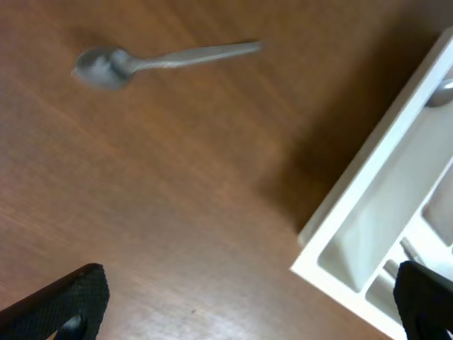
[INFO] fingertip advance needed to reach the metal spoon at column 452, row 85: 26.0 centimetres.
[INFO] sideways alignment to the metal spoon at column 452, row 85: Right 21.3 centimetres.
